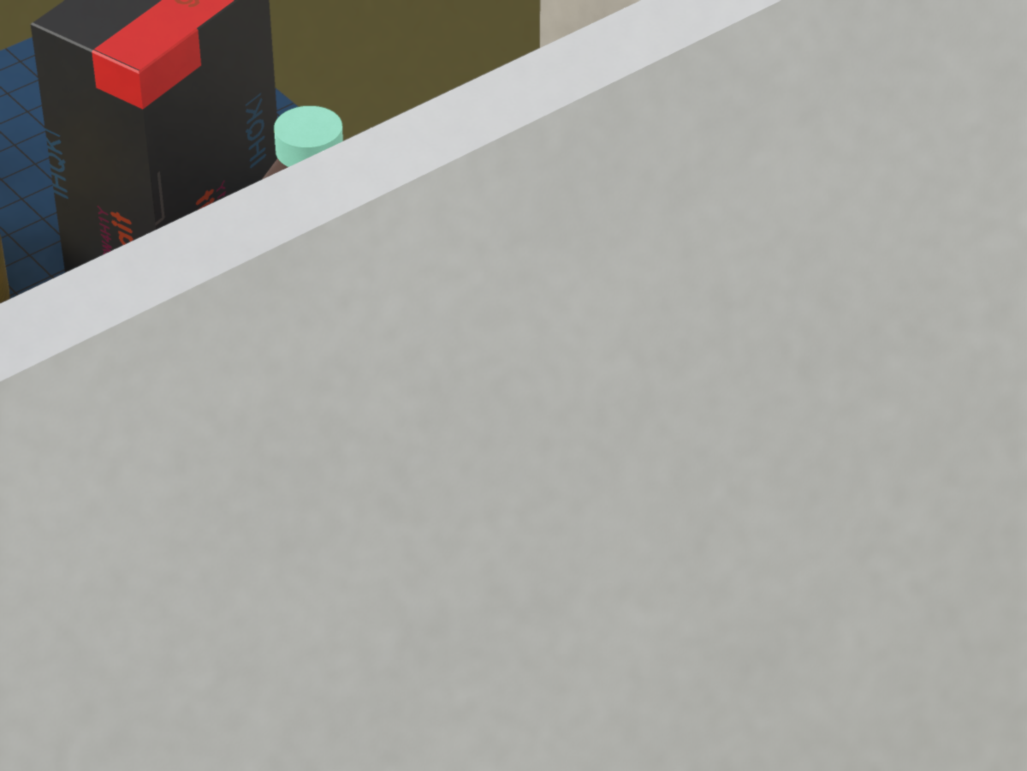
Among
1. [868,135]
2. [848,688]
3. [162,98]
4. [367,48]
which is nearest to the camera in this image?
[868,135]

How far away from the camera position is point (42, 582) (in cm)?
59.7

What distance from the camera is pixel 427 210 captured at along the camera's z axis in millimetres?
612

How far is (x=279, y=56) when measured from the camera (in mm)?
2820

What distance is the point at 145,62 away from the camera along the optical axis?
1.295 metres

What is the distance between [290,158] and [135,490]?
66.6cm

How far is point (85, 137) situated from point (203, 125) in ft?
0.183

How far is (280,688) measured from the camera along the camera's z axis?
67.2 cm

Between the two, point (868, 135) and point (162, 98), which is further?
point (162, 98)

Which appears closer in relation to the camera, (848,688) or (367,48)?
(848,688)

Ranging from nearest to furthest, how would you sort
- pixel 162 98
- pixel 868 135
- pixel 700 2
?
pixel 700 2
pixel 868 135
pixel 162 98

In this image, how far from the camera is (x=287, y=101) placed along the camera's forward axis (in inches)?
60.62

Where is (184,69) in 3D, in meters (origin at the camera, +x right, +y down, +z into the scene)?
(-0.152, -0.146, 1.318)

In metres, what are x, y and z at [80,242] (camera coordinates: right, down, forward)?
(-0.212, -0.070, 1.397)

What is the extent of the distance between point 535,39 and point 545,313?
2.206m

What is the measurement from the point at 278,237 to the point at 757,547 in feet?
0.771

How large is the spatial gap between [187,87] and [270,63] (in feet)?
0.207

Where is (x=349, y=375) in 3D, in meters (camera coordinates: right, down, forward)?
(-0.036, -0.002, 0.625)

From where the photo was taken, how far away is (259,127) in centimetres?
139.1

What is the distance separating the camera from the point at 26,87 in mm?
1549

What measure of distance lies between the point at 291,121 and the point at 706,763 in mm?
513

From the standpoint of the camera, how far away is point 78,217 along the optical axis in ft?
4.543

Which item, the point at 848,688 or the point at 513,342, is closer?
the point at 513,342
